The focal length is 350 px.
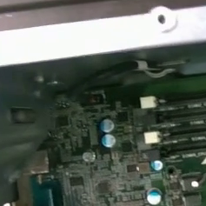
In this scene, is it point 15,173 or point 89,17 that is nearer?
point 89,17

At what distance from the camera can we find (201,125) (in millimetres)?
207

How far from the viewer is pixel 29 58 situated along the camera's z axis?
0.07m

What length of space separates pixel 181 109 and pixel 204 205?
0.06m

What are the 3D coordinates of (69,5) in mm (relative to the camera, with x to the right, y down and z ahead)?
(-6, -18, 68)

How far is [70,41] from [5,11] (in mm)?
14

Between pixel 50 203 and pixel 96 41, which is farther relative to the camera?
pixel 50 203

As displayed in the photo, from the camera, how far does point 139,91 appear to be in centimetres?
21.6

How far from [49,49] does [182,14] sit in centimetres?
2.6

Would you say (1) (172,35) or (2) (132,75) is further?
(2) (132,75)

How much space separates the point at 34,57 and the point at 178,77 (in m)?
0.15

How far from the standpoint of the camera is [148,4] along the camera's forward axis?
6.6 centimetres

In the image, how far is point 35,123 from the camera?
15.6cm

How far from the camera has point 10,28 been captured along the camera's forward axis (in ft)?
0.23

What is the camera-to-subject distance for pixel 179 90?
21.1 cm

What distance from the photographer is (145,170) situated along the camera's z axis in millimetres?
210

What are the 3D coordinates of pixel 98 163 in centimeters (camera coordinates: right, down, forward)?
(-0.2, 3.8, 21.8)
